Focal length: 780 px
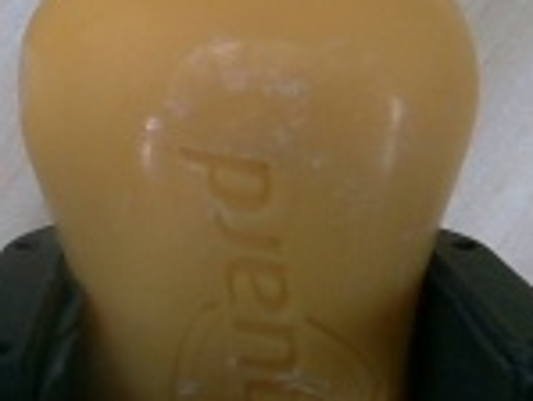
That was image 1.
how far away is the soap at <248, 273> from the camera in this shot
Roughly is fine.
Approximately 8 centimeters.
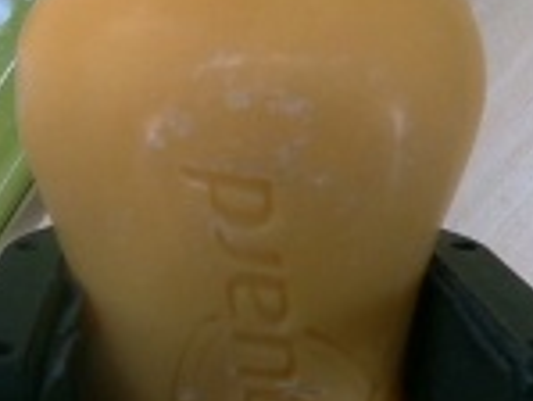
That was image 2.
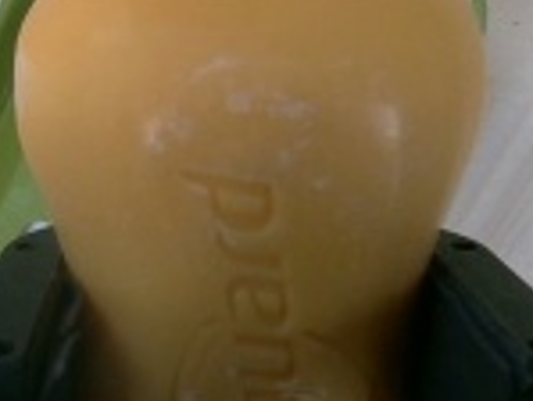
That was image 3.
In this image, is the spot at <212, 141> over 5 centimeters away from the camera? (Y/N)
Y
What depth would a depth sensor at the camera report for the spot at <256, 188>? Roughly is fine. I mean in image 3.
The spot at <256, 188> sits about 7 centimeters away.
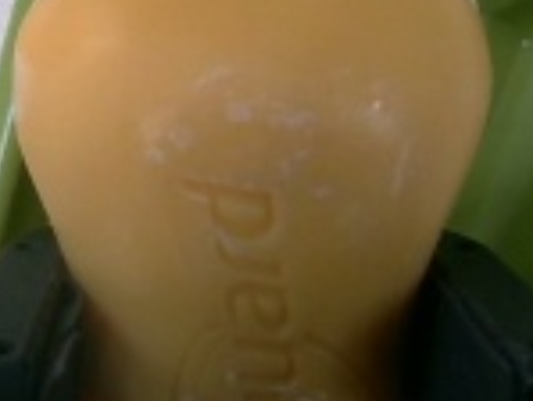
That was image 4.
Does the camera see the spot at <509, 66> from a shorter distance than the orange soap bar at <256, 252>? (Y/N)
N
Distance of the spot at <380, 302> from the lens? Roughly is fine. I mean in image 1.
Roughly 8 centimeters.
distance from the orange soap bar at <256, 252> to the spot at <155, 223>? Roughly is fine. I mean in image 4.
Looks like 1 centimeter.
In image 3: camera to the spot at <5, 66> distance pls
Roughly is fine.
Depth: 16 centimeters.
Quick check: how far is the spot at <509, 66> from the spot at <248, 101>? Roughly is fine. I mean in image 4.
About 8 centimeters.
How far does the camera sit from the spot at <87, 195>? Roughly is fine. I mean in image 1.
Depth: 8 centimeters.
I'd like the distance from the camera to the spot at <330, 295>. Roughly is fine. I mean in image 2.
Maybe 8 centimeters.
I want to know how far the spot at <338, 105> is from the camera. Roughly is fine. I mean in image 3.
7 centimeters.
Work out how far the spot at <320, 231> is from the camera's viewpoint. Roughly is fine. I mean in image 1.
It's 8 centimeters away.
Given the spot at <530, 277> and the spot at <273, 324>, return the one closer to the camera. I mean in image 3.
The spot at <273, 324>, I think.
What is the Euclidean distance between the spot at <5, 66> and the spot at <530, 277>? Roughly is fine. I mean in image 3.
Best guess: 14 centimeters.
